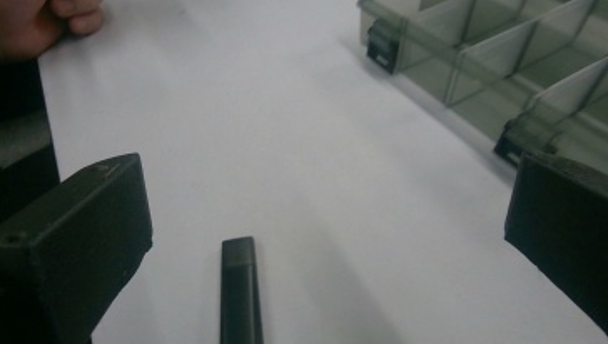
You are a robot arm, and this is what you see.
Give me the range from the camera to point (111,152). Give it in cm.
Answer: 23.4
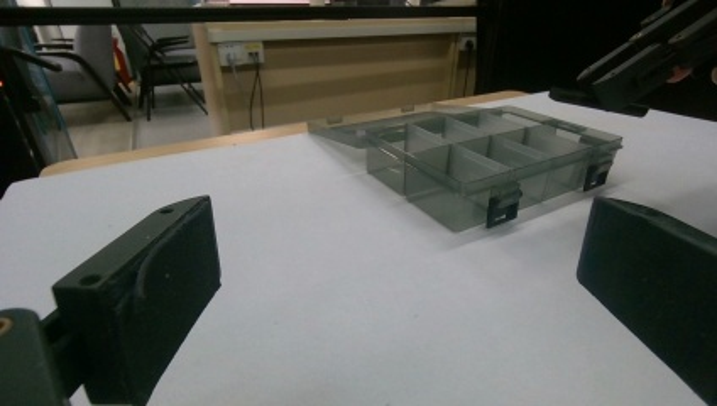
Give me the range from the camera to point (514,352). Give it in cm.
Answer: 17.8
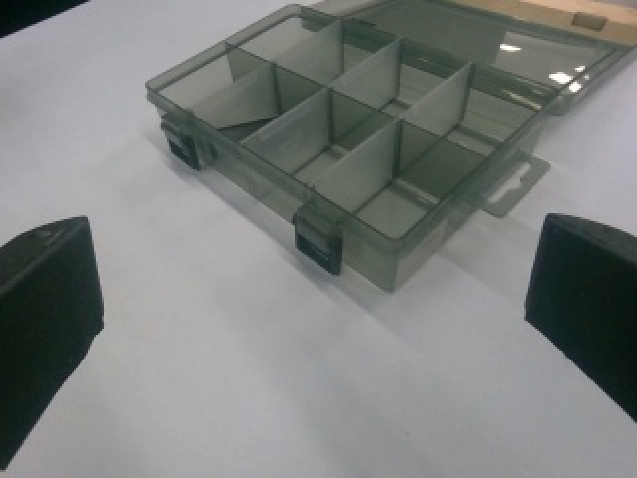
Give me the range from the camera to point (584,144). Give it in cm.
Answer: 25.5
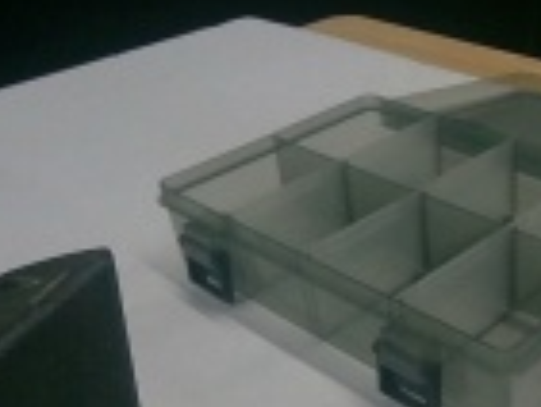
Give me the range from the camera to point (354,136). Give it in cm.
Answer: 44.0
